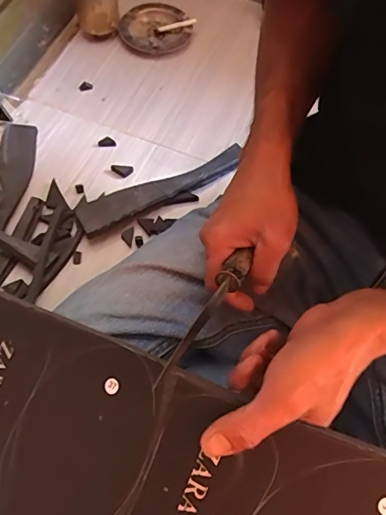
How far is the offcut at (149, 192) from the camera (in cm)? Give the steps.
Edges: (77, 221), (240, 157)
Real size ≈ 23.3 cm
Size in pixels = √((240 - 77)² + (221 - 157)²) = 175 px
Focal length ≈ 450 px
Depth = focal length × real size / size in pixels = 450 × 23.3 / 175 = 59.9 cm
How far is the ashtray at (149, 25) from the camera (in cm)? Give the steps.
Edges: (118, 29), (193, 29)
Real size ≈ 12.2 cm
Size in pixels = 193 - 118 = 75 px
Depth = focal length × real size / size in pixels = 450 × 12.2 / 75 = 73.2 cm
